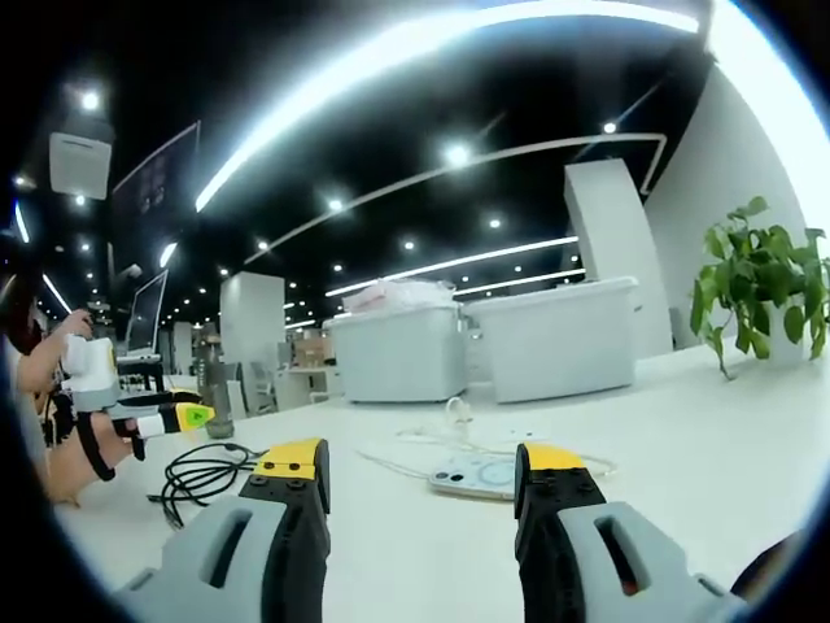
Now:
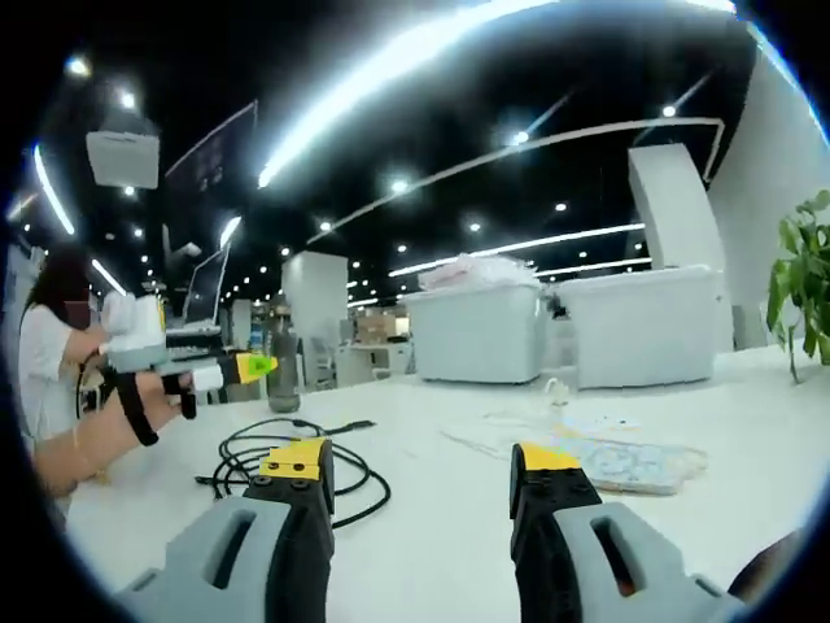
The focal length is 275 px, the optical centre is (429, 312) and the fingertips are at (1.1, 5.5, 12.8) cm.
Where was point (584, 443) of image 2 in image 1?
[485, 456]
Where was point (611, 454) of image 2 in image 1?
[502, 466]
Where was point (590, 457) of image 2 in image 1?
[481, 469]
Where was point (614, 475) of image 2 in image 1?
[501, 486]
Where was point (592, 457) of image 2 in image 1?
[483, 469]
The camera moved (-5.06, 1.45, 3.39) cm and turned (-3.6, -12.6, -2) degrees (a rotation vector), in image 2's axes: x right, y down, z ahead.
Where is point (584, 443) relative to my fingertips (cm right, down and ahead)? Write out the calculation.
In image 1: (485, 456)
Lens distortion: too large to triangulate
Depth ≈ 24.7 cm
Right of the camera ≈ 17.4 cm
Down from the camera ≈ 14.7 cm
From the fingertips = (right, down, depth) - fingertips = (17.4, 14.7, 24.7) - (1.1, 5.5, 12.8) = (16.3, 9.2, 11.9) cm
Is that point where the fingertips would close? no
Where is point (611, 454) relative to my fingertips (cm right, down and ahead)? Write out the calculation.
In image 1: (502, 466)
Lens distortion: too large to triangulate
Depth ≈ 20.3 cm
Right of the camera ≈ 18.3 cm
Down from the camera ≈ 14.3 cm
From the fingertips = (right, down, depth) - fingertips = (18.3, 14.3, 20.3) - (1.1, 5.5, 12.8) = (17.2, 8.8, 7.5) cm
Is that point where the fingertips would close? no
